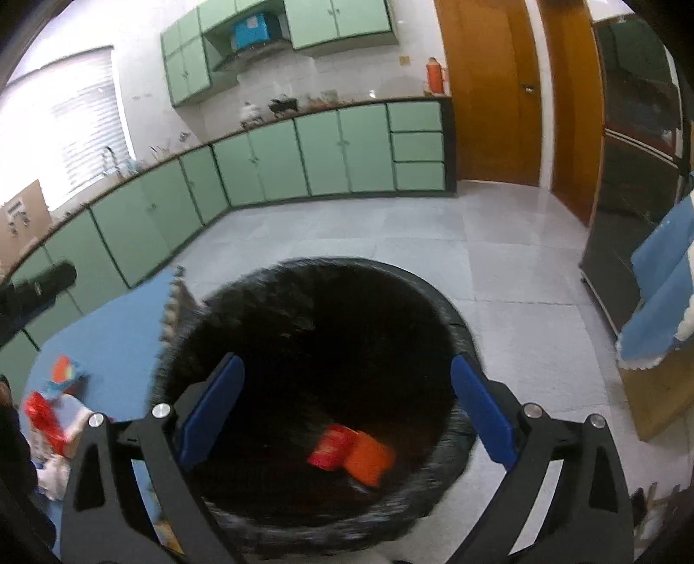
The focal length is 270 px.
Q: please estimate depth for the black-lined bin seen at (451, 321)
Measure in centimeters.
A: 22.0
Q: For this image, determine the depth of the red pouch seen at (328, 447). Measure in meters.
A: 0.349
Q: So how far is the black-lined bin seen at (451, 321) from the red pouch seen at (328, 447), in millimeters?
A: 280
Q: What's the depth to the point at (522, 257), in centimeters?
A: 111.1
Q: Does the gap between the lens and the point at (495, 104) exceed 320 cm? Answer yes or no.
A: No
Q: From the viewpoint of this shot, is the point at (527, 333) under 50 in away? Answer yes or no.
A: Yes
